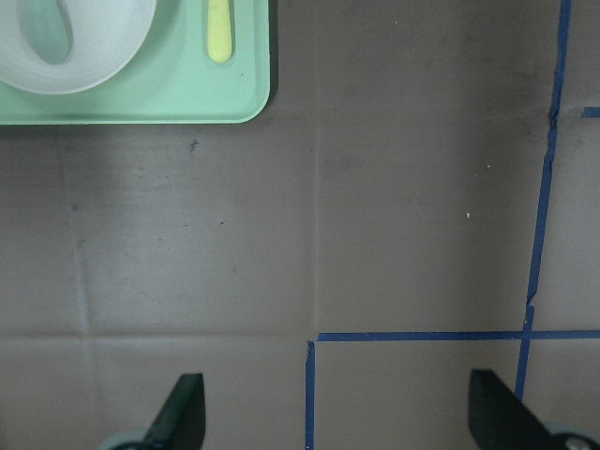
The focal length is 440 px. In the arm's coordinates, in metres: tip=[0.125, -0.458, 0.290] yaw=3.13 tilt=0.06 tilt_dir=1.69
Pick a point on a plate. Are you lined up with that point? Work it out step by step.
Plate: at (102, 52)
Spot straight below the gripper: (313, 235)
Gap right in the picture ≈ -0.191 m
Gap up in the picture ≈ 0.181 m
Picture right, in the arm's axes = (cos(yaw), sin(yaw)) = (cos(3.13), sin(3.13)) = (-1.000, 0.012)
Picture up, in the arm's axes = (-sin(yaw), cos(yaw)) = (-0.012, -1.000)
Move = gap right * picture right + gap up * picture up = -0.191 * (-1.000, 0.012) + 0.181 * (-0.012, -1.000) = (0.189, -0.183) m
Goal = tip + move = (0.125, -0.458) + (0.189, -0.183) = (0.314, -0.641) m
Length of the move = sqrt(0.189^2 + (-0.183)^2) = 0.263 m
Lined up (within 0.02 m)? 0.263 >= 0.02, so no
